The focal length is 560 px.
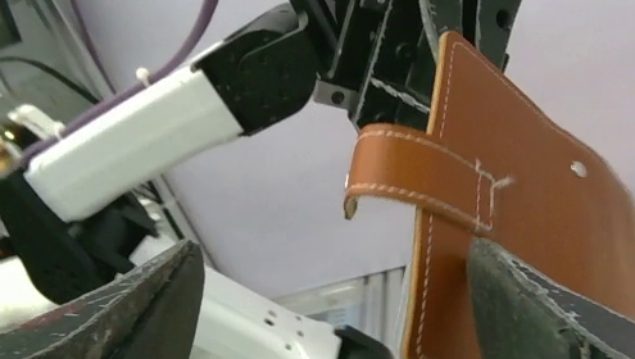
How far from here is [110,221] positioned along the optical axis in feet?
1.487

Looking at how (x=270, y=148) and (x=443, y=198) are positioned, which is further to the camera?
(x=270, y=148)

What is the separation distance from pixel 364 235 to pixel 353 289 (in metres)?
0.085

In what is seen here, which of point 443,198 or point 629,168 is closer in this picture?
point 443,198

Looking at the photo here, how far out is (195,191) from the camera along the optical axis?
2.620 ft

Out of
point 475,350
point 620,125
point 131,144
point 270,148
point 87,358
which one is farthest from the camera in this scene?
point 270,148

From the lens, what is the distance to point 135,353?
3.99 inches

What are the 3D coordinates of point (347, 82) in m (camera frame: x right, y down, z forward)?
(0.013, -0.043, 0.247)

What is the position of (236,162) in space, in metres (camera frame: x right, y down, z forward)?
(-0.110, -0.024, 0.768)

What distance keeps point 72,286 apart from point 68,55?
1.186 ft

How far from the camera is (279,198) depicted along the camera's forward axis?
2.584 ft

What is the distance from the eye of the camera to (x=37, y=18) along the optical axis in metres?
0.686

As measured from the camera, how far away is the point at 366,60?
0.805 feet

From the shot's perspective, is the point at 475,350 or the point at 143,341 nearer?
the point at 143,341

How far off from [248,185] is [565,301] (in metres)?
0.701

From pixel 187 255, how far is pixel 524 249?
9.7 cm

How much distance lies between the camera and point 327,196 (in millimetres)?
776

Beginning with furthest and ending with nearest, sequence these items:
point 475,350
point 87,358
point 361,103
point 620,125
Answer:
1. point 620,125
2. point 361,103
3. point 475,350
4. point 87,358

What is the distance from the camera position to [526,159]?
0.178 m

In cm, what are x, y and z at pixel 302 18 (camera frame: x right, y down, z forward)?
(-0.8, -9.1, 31.3)

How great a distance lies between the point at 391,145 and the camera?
0.150m

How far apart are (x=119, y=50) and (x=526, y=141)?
2.075ft

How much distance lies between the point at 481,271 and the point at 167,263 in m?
0.073
